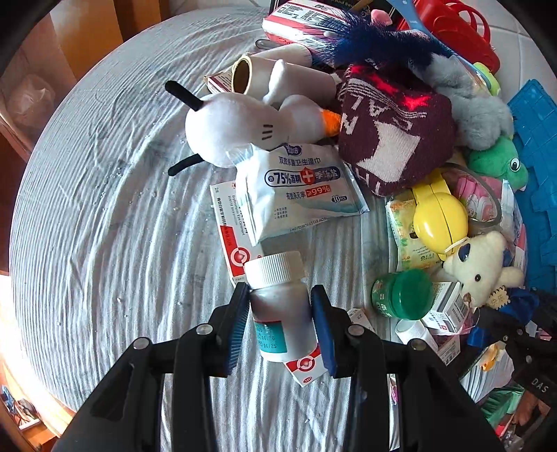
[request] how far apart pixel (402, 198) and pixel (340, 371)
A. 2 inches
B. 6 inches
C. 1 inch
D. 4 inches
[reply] B
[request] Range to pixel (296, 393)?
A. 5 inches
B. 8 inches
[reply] A
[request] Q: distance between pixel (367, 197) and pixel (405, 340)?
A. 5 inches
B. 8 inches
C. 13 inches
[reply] A
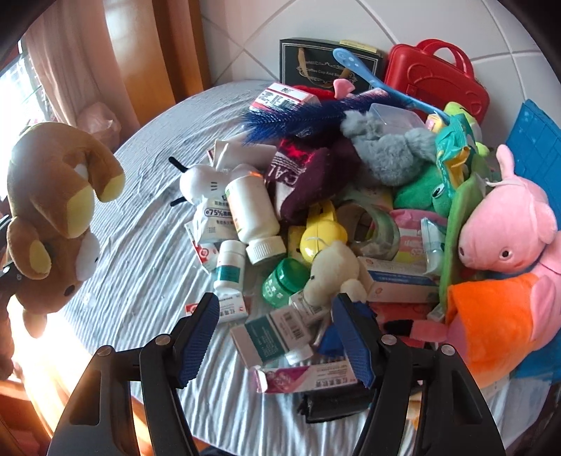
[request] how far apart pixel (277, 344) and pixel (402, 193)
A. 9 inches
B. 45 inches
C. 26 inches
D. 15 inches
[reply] A
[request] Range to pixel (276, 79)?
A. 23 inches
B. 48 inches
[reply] A
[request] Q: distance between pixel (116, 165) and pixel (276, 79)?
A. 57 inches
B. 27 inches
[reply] B
